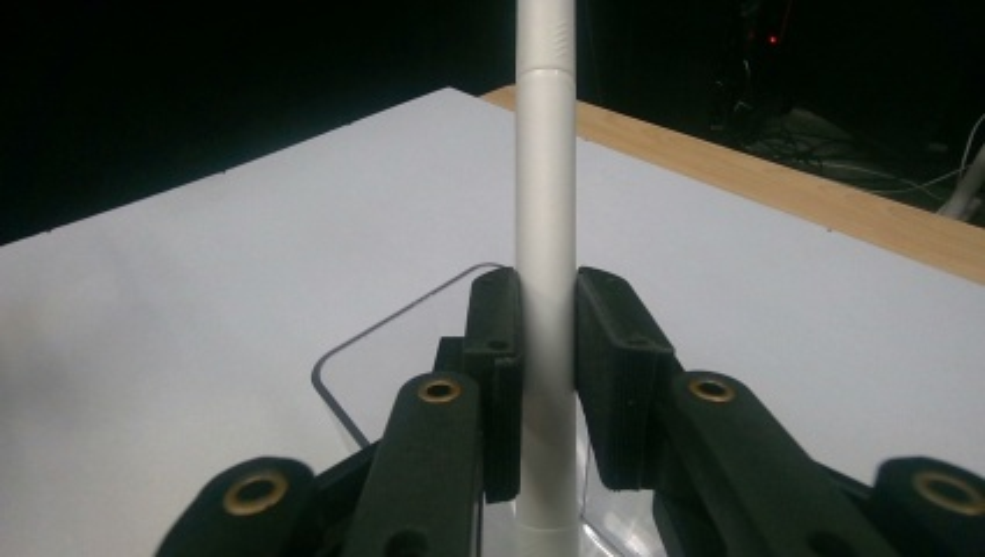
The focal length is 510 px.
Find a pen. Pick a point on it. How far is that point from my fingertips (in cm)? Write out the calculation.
Where the fingertips would meet: pixel (531, 307), depth ≈ 11.2 cm
Pen: pixel (547, 233), depth ≈ 9.5 cm
Forward = object depth − fingertip depth = 9.5 − 11.2 = -1.7 cm
Right of the fingertips ≈ 0.1 cm
Down from the fingertips ≈ -1.5 cm
Total distance = √(forward² + right² + down²) = √((-1.7)² + 0.1² + (-1.5)²) = 2.3 cm
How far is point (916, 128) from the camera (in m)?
1.479
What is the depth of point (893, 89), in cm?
150.4
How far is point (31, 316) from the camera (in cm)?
30.5
